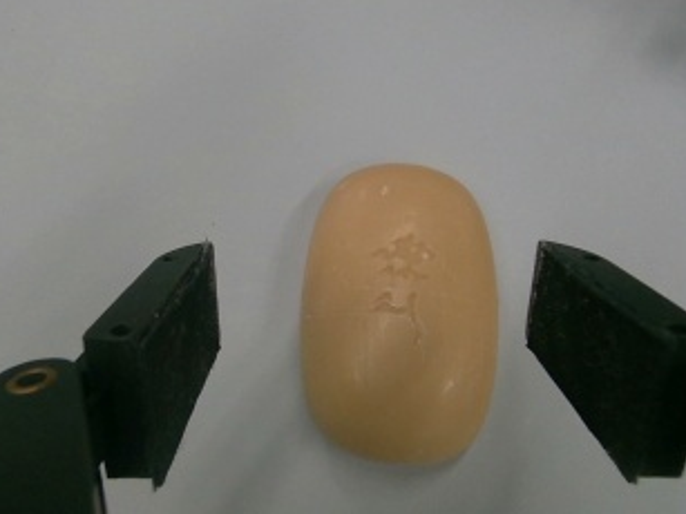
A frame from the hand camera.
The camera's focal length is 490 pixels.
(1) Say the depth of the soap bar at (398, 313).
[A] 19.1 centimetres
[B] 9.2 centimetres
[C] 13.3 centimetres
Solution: C
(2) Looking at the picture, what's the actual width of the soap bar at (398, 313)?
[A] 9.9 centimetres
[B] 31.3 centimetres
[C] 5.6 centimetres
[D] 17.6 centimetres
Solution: C
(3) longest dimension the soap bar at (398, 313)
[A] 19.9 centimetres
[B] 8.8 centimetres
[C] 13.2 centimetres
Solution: B
